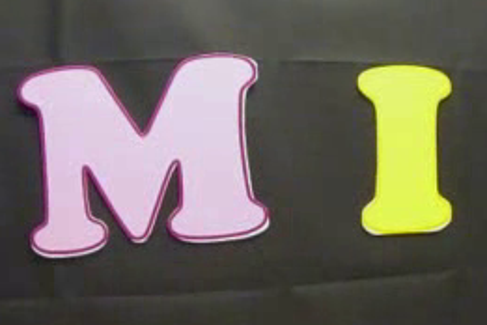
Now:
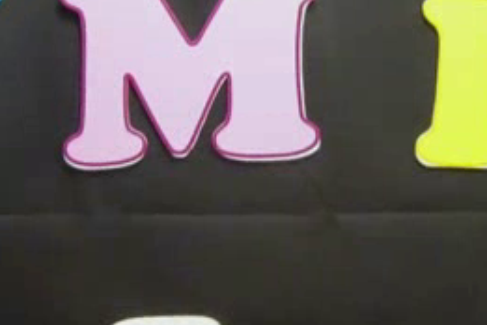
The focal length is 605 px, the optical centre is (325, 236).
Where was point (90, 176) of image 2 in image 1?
[57, 263]
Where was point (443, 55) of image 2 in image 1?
[381, 126]
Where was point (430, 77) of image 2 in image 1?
[370, 149]
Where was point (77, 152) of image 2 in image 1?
[44, 241]
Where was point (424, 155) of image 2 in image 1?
[371, 225]
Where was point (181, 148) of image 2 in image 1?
[140, 234]
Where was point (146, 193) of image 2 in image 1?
[110, 276]
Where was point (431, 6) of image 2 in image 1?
[367, 80]
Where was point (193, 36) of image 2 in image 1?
[142, 127]
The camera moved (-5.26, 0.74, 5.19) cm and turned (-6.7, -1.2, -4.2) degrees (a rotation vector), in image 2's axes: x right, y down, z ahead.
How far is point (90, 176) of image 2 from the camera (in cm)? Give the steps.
Same point in image 1: (57, 263)
Lens distortion: too large to triangulate
Estimated depth ≈ 78.0 cm
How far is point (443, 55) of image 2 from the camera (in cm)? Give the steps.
Same point in image 1: (381, 126)
Lens distortion: too large to triangulate
Estimated depth ≈ 85.9 cm
